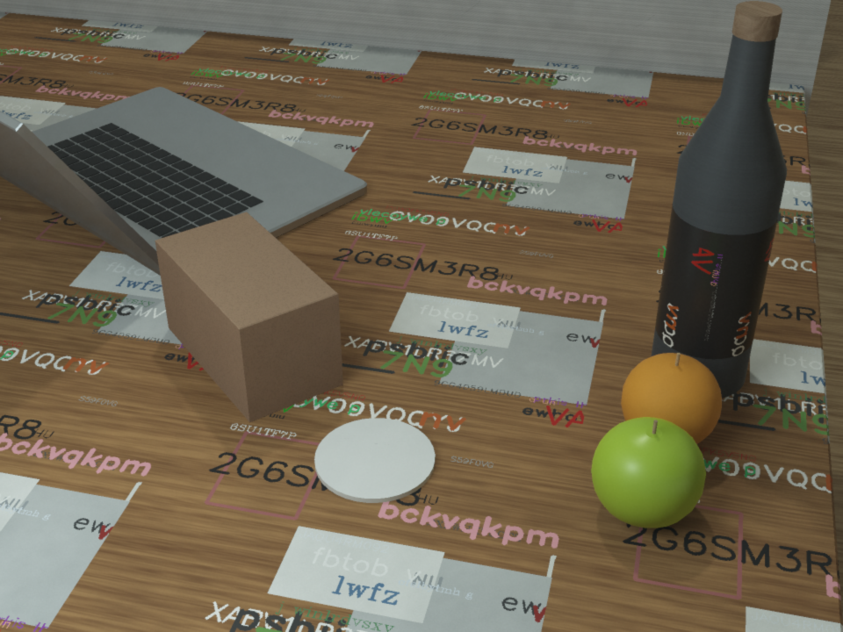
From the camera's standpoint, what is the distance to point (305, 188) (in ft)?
3.802

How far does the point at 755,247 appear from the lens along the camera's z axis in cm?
82.2

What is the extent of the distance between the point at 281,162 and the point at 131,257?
0.698ft

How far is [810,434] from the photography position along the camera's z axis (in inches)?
33.97

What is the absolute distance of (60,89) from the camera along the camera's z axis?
1.391 m

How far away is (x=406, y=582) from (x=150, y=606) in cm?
16.3

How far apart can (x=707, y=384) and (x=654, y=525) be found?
118mm

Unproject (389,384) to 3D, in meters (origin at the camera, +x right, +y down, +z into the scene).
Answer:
(-0.026, 0.055, 0.914)

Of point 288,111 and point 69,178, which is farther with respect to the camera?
point 288,111

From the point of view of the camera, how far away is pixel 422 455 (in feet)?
2.751

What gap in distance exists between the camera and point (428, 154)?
1.248 metres

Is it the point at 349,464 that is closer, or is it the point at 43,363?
the point at 349,464

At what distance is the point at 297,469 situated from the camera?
83.2 centimetres

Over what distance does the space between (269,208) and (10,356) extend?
296mm

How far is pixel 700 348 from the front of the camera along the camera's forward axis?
34.28 inches

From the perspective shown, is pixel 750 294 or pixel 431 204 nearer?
pixel 750 294

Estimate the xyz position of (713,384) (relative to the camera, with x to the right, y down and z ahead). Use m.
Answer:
(0.210, 0.049, 0.823)
